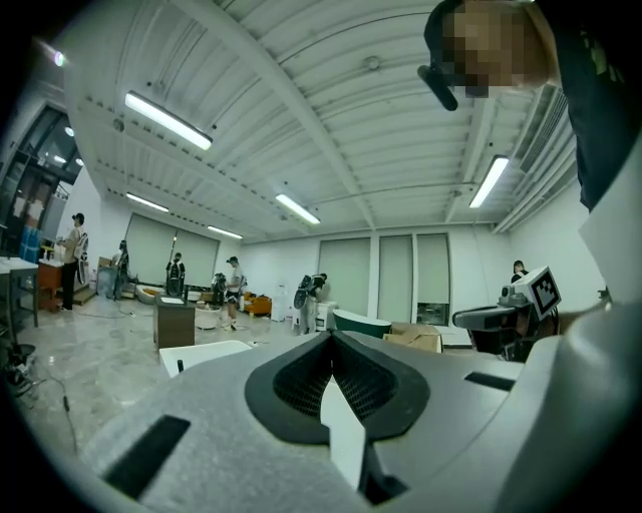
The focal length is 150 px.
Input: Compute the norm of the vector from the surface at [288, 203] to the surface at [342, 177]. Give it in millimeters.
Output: Straight line: 1027mm.
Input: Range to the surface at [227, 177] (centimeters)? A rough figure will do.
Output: I'd estimate 222cm.
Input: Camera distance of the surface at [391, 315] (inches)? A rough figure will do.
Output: The camera is 126in from the surface at [391, 315].
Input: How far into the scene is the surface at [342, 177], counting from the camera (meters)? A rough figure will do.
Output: 1.97m, roughly.
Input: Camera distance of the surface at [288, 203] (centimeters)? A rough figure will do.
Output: Estimated at 248cm.
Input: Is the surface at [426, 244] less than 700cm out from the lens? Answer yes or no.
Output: Yes
